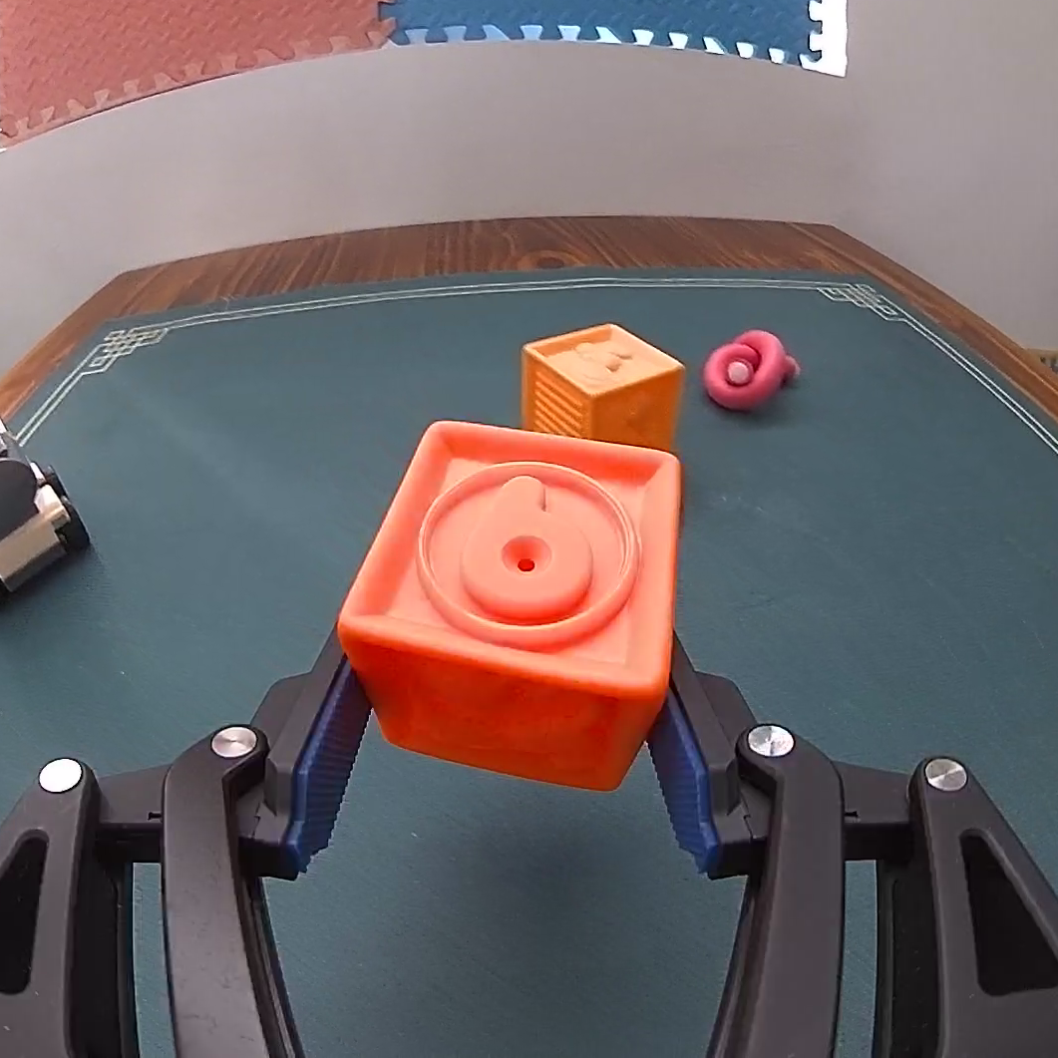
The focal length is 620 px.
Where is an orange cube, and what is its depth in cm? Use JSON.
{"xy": [601, 399], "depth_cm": 25.5}
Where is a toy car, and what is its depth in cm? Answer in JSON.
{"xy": [8, 520], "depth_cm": 21.5}
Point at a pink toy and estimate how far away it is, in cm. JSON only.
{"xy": [747, 369], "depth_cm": 32.1}
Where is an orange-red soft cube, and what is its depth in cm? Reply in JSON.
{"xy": [516, 600], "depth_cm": 9.3}
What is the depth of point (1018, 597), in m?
0.207
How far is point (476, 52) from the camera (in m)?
0.607
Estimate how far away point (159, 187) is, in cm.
64.6
